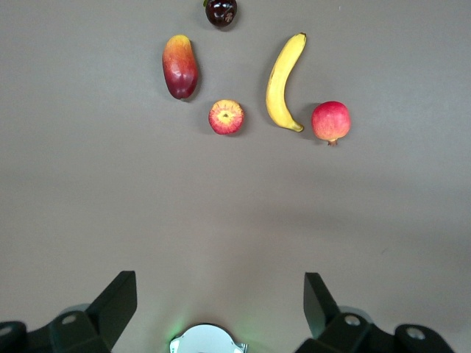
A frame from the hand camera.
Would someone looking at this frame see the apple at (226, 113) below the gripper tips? No.
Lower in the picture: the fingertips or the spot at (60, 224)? The fingertips.
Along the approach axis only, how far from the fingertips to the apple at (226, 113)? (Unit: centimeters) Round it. 41 centimeters forward.
